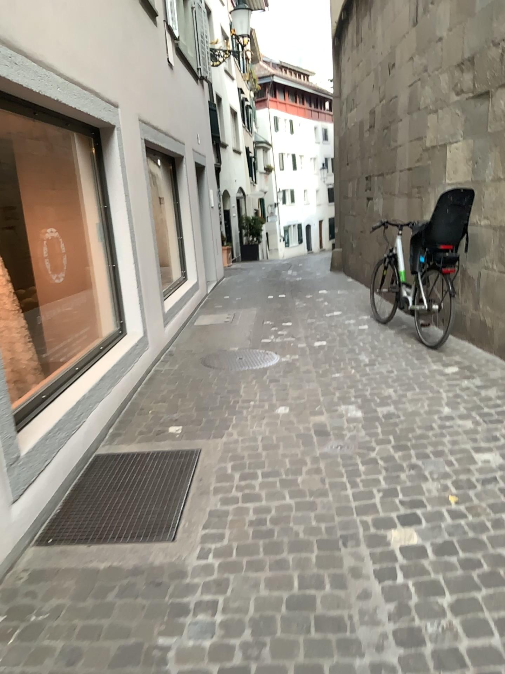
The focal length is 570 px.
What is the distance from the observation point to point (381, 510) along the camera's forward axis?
2568mm

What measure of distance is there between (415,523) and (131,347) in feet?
9.32

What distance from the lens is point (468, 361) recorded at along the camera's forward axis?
176 inches

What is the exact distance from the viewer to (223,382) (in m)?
4.60

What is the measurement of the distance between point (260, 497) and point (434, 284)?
9.31ft

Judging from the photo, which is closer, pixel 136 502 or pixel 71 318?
pixel 136 502

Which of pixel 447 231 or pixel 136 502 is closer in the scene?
pixel 136 502

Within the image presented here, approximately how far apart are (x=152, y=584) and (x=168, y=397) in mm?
2179

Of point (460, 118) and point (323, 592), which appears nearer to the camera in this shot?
point (323, 592)

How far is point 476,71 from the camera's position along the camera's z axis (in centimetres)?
457

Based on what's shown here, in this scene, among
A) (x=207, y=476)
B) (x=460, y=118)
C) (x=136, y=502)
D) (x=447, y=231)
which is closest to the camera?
(x=136, y=502)

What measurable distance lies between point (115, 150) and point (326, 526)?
133 inches

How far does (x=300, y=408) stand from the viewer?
393cm

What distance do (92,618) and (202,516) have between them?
0.72 m

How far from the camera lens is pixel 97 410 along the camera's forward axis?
3.56 meters

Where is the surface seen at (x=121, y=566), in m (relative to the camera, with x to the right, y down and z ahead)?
(-0.55, 0.96, 2.35)

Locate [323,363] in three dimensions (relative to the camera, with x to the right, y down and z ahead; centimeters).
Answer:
(60, 24, 489)

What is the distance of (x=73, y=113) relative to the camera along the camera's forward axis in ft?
11.9

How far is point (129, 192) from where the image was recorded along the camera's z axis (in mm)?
4629

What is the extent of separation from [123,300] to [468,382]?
2.83 meters

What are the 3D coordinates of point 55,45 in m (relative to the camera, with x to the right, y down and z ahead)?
(-1.15, -1.68, 3.28)

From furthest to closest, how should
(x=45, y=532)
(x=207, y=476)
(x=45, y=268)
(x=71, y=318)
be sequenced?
(x=71, y=318) > (x=45, y=268) > (x=207, y=476) > (x=45, y=532)

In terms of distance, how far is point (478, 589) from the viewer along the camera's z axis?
2.04 m
